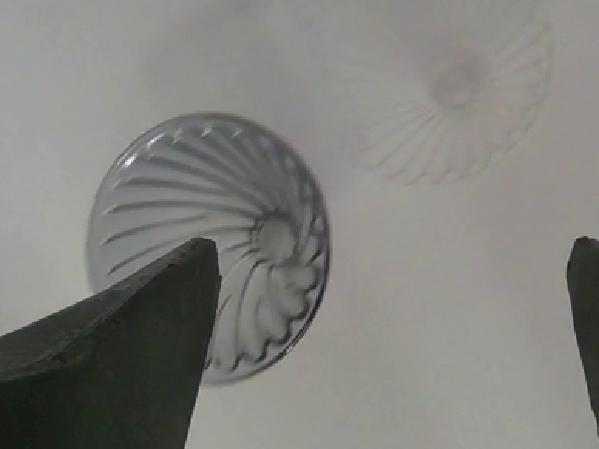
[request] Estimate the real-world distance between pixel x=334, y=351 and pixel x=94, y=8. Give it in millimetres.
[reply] Looks like 241 mm.
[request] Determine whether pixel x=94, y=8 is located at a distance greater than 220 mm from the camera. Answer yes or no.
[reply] Yes.
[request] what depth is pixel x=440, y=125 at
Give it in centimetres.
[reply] Estimated at 32.5 cm.
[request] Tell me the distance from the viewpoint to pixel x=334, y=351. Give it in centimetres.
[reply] Close to 35.0 cm.
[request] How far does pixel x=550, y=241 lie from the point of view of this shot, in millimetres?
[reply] Close to 306 mm.
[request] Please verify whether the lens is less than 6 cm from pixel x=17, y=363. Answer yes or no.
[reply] No.
